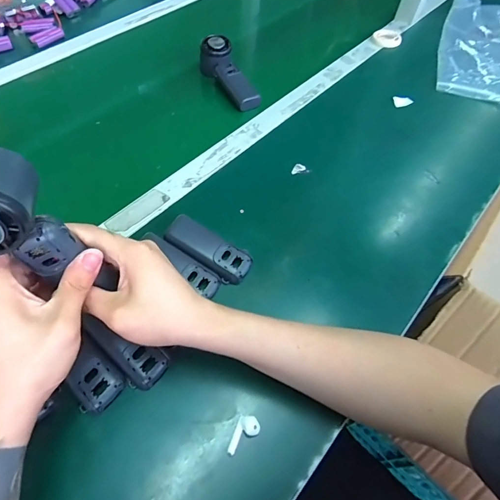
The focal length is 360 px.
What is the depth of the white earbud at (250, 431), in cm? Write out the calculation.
Edge pixels: (250, 415), (232, 455)
True size: about 3.9 cm
Size in the image = sqrt((250 - 232)^2 + (455 - 415)^2) = 44 px
Depth = focal length * true size / size in the image = 360 * 3.9 / 44 = 31.9 cm
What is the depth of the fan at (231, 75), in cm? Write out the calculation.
Edge pixels: (204, 37), (246, 111)
True size: about 14.8 cm
Size in the image = sqrt((246 - 204)^2 + (111 - 37)^2) = 85 px
Depth = focal length * true size / size in the image = 360 * 14.8 / 85 = 62.7 cm
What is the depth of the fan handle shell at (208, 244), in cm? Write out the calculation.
Edge pixels: (171, 222), (246, 275)
True size: about 11.0 cm
Size in the image = sqrt((246 - 171)^2 + (275 - 222)^2) = 92 px
Depth = focal length * true size / size in the image = 360 * 11.0 / 92 = 43.0 cm
